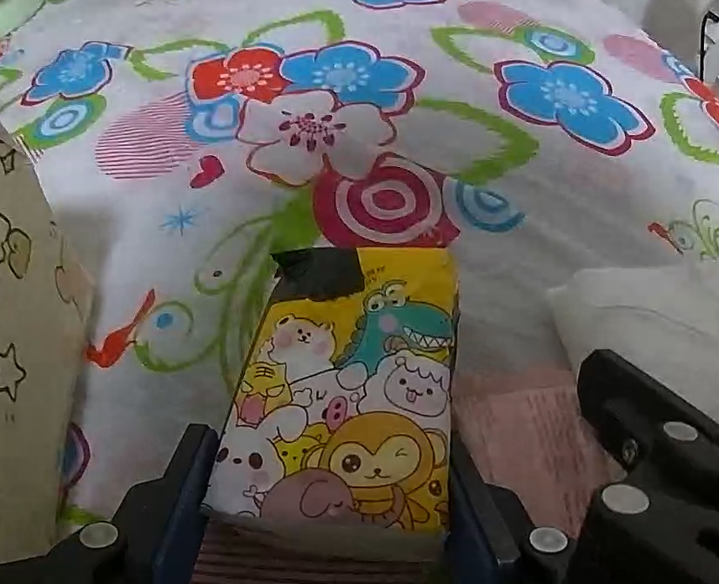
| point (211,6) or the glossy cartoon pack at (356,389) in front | glossy cartoon pack at (356,389) |
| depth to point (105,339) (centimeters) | 14.8 |
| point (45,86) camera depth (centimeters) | 25.9 |
